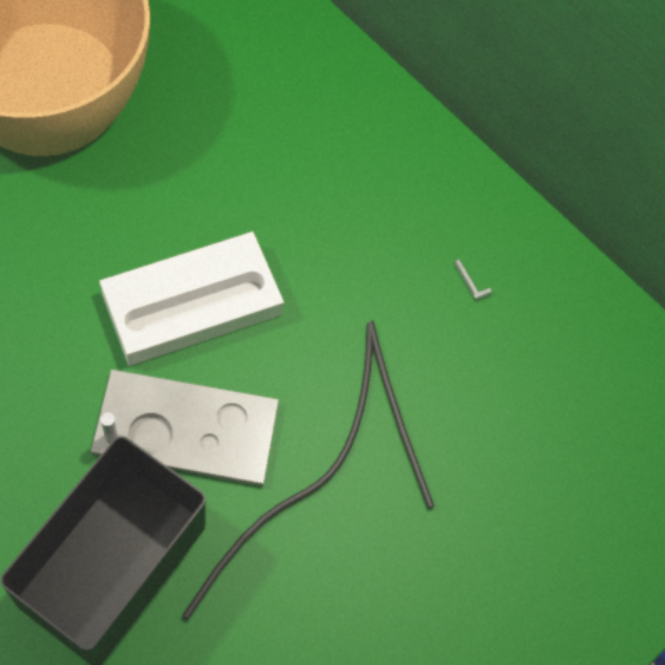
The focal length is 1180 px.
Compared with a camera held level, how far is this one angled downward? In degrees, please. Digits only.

65

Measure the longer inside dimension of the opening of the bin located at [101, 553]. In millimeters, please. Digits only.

145

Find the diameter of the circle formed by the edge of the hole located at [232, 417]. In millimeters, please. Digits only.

27

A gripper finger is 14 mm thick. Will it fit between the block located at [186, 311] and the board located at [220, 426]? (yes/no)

no

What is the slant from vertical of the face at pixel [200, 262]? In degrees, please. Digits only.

90

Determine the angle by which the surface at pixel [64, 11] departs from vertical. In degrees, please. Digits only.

24

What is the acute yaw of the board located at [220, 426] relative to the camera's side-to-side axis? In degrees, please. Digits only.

8

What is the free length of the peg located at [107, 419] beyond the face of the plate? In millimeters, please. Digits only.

45

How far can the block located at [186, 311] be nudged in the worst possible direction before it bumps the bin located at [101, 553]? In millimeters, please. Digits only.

93

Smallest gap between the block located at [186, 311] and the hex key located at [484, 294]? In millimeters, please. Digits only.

168

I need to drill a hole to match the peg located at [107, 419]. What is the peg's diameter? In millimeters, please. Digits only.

11

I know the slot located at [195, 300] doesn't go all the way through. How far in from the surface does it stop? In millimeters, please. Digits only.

22

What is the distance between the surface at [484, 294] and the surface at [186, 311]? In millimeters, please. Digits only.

272

